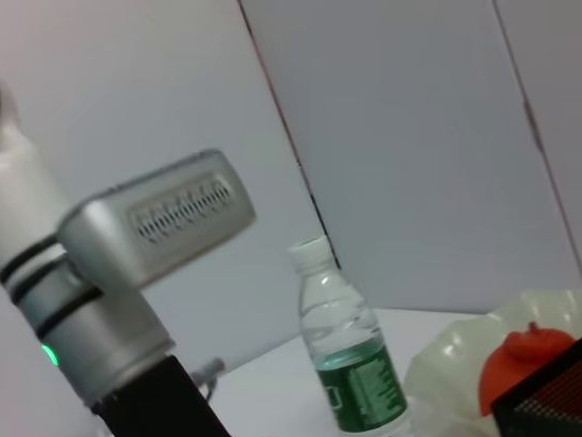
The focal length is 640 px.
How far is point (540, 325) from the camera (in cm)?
55.1
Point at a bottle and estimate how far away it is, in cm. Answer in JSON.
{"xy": [340, 327], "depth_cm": 48.9}
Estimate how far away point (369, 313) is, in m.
0.502
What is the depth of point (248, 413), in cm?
72.5
